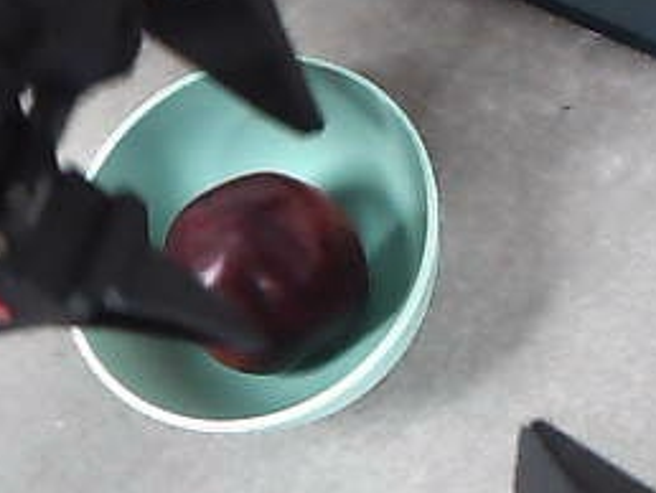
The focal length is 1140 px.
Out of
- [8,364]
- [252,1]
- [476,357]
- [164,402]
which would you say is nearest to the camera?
[252,1]

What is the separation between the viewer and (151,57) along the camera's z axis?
441 mm

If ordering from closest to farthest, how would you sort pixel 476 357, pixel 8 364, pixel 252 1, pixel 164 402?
pixel 252 1
pixel 164 402
pixel 476 357
pixel 8 364

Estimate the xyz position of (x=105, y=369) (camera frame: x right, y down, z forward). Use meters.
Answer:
(-0.066, 0.037, 0.340)

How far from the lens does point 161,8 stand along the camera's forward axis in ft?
0.858

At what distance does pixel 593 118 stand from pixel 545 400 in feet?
0.307

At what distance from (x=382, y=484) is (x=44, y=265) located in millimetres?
142

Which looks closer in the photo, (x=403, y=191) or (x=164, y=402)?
(x=164, y=402)

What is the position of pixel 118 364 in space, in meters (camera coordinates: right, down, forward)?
(-0.064, 0.036, 0.347)

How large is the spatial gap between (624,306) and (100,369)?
15.8cm

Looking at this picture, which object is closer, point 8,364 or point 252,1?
point 252,1

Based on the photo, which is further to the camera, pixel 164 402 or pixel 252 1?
pixel 164 402

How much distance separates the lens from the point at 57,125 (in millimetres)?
273

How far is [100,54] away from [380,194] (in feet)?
0.485

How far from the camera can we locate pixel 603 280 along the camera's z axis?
0.361m

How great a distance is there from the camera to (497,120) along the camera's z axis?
39.0 centimetres

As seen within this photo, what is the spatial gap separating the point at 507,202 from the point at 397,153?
4.4cm

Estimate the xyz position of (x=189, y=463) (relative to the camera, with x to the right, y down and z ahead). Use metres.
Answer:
(-0.046, 0.072, 0.379)

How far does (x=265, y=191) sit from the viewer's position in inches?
13.47

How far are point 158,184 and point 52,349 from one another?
78 millimetres

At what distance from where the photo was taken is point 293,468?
0.368 metres

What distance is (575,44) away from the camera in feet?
1.283

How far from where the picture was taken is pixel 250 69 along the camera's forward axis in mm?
278
